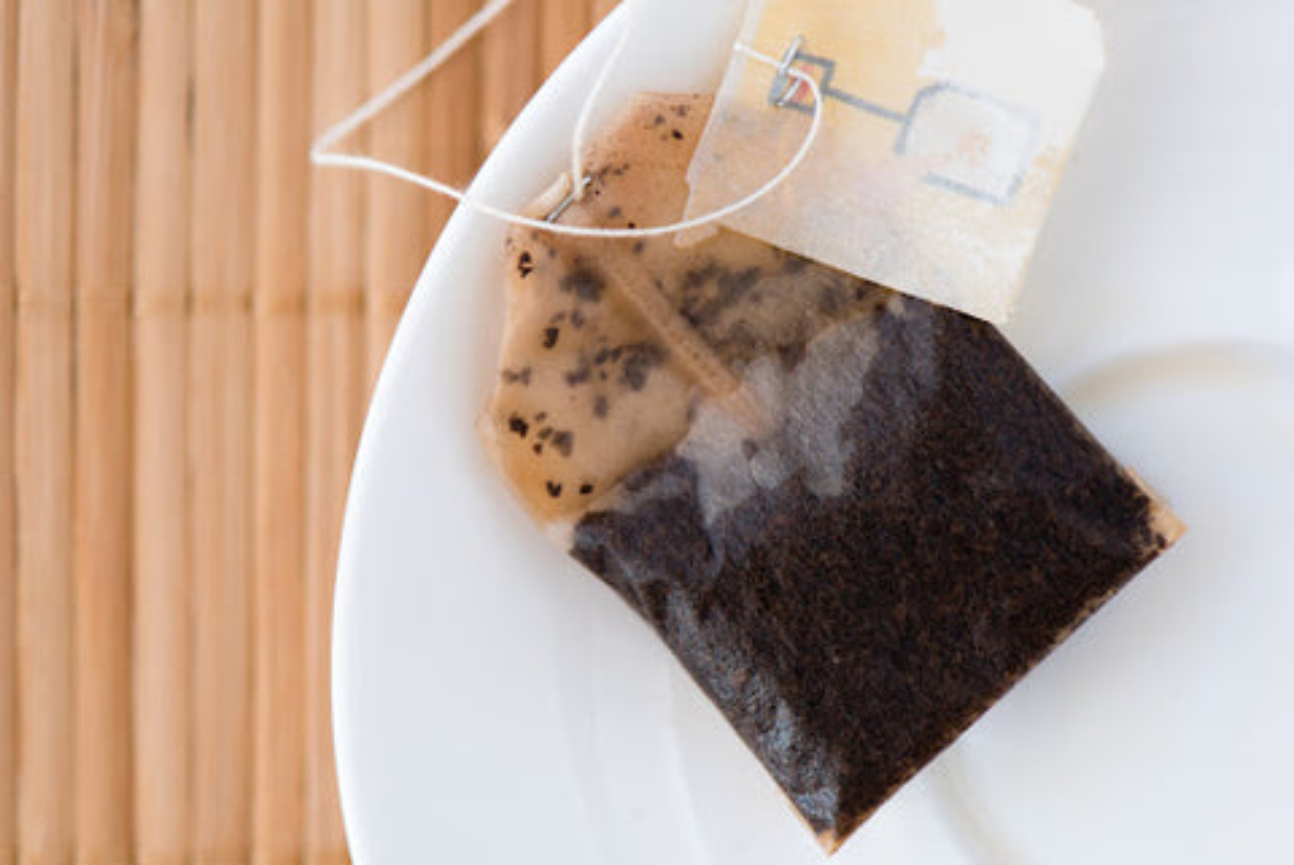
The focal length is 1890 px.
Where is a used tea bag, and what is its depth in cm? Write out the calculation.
Location: (802, 478)
Edges: (521, 230), (1023, 672)
Apparent span = √((1023 − 521)² + (672 − 230)²) = 669 px
True span ≈ 6.0 cm
Depth = focal length × true span / apparent span = 1890 × 6.0 / 669 = 17.0 cm
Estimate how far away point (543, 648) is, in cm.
17.7
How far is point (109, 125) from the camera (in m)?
0.189
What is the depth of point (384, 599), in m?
0.170
